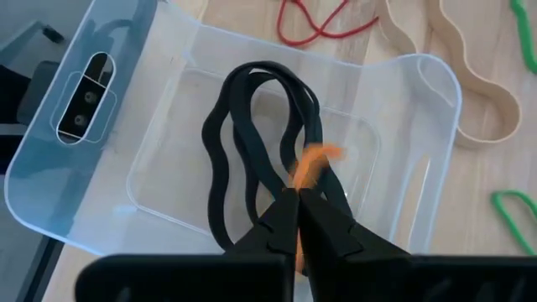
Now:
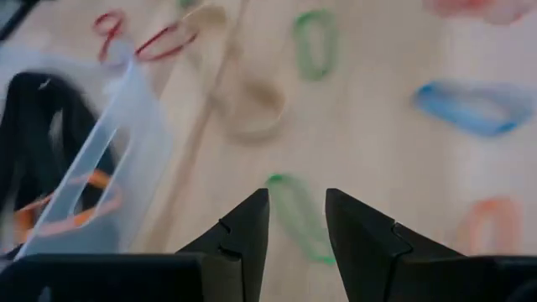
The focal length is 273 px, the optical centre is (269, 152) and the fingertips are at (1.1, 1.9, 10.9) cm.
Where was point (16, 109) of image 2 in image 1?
[226, 100]
